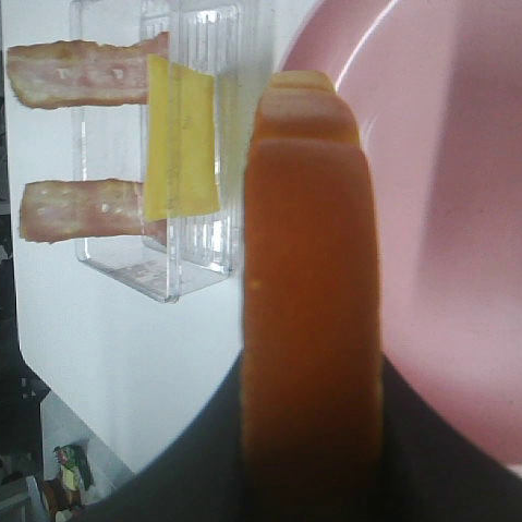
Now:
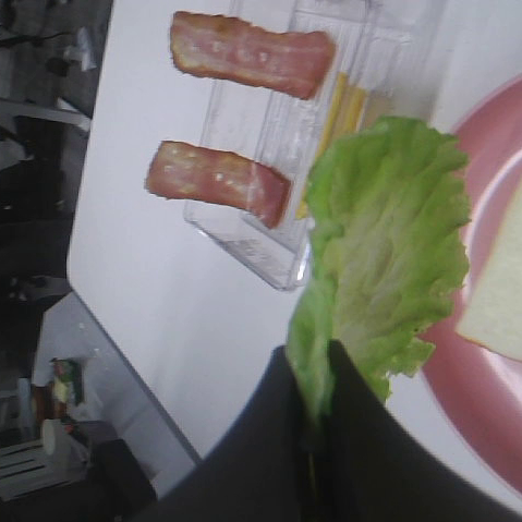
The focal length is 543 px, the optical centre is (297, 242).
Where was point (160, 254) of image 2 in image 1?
[88, 306]
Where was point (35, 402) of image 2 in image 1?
[46, 498]
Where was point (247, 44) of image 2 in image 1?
[98, 64]
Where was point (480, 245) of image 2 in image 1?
hidden
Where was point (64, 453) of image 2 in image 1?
out of view
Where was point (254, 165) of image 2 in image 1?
[137, 185]
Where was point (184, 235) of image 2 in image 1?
[103, 280]
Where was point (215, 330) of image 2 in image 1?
[149, 369]
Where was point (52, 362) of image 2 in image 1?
[56, 451]
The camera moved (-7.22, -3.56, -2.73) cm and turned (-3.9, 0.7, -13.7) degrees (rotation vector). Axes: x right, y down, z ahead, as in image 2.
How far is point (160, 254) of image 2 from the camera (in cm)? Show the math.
Match in image 1: (88, 306)
Lens distortion: small
Corrected for the turn = (88, 306) rotated by (3.9, -0.7, 13.7) degrees = (76, 217)
Parallax in x = 76 − 160 = -84 px
Pixels from centre = 76 − 297 = -221 px
Depth = (focal length × move right − pixels from centre × move ahead) / parallax = (543 × (-7.22) − (-221) × (-2.73)) / (-84) = (-3920.46 − 603.33) / (-84) = -4523.79 / (-84) = 53.9 cm
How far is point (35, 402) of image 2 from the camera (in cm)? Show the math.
Match in image 1: (46, 498)
Lens distortion: small
Corrected for the turn = (46, 498) rotated by (3.9, -0.7, 13.7) degrees = (-4, 391)
Parallax in x = -4 − 35 = -39 px
Pixels from centre = -4 − 297 = -301 px
Depth = (focal length × move right − pixels from centre × move ahead) / parallax = (543 × (-7.22) − (-301) × (-2.73)) / (-39) = (-3920.46 − 821.73) / (-39) = -4742.19 / (-39) = 121.6 cm
